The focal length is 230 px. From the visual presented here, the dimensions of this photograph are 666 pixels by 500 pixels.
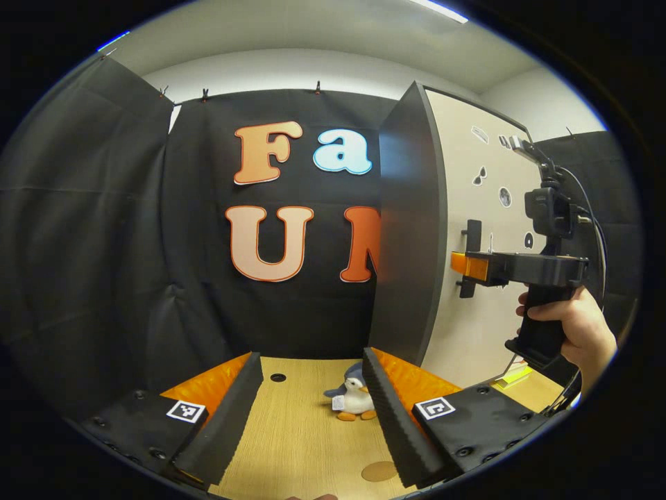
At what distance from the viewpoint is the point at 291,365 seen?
755 millimetres

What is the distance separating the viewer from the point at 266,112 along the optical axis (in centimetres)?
76.2

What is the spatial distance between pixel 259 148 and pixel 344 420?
1.096 m

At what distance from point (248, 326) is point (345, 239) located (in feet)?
1.813

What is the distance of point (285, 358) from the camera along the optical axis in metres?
0.802

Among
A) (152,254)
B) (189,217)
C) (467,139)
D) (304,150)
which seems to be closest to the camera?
(467,139)

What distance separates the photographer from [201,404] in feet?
0.216

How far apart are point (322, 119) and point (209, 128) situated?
19.28 inches

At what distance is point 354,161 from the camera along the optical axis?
0.826m

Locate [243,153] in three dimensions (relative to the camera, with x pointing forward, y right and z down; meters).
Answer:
(0.755, -0.341, -0.432)

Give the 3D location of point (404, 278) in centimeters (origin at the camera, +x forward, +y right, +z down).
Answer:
(49.3, 16.4, 7.2)

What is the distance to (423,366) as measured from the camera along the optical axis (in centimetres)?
36.8

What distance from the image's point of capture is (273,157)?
78.1 centimetres

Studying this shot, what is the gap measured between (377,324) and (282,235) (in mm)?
476

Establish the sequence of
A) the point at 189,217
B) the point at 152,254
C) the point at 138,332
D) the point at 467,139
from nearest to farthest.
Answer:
the point at 467,139 → the point at 138,332 → the point at 152,254 → the point at 189,217

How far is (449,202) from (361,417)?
0.655 meters

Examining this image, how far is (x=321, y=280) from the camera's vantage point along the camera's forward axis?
0.806 meters

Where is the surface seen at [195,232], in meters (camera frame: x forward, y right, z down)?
(0.742, -0.522, -0.080)

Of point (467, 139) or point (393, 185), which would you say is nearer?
point (467, 139)

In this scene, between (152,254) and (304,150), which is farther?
(304,150)

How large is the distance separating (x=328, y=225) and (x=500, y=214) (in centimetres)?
57.4

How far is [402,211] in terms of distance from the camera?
0.510 meters

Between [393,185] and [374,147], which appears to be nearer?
[393,185]
